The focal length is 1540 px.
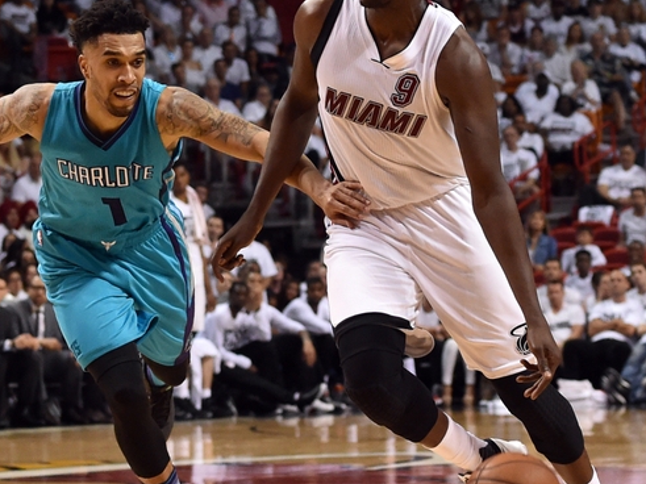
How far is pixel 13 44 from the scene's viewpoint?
60.5 feet

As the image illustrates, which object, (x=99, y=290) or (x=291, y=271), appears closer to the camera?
(x=99, y=290)

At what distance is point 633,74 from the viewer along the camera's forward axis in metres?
19.9

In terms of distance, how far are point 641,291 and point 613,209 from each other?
104 inches

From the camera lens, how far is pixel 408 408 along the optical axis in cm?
508

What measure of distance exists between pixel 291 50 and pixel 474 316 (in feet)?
52.6

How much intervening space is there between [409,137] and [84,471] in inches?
183

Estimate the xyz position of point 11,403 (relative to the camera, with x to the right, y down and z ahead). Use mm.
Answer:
(-2765, 1429, 13647)

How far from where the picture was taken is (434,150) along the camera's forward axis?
204 inches

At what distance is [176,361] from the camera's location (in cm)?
586

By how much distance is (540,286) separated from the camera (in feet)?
53.2

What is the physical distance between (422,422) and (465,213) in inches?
28.3

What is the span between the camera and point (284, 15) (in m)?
22.9

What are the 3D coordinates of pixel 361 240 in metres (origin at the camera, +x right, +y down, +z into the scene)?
(0.13, -0.01, 5.26)

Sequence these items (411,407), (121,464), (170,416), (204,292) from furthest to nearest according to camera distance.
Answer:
(204,292)
(121,464)
(170,416)
(411,407)

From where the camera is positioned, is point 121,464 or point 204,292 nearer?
point 121,464

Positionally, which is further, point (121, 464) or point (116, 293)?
point (121, 464)

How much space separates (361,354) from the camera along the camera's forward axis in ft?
16.3

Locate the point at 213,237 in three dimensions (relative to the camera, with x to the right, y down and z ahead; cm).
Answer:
(-104, -4, 1472)

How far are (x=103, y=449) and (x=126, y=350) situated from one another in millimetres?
5635

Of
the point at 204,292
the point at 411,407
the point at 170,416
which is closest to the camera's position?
the point at 411,407

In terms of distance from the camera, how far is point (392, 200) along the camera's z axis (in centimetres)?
525

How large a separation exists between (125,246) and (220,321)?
28.8ft
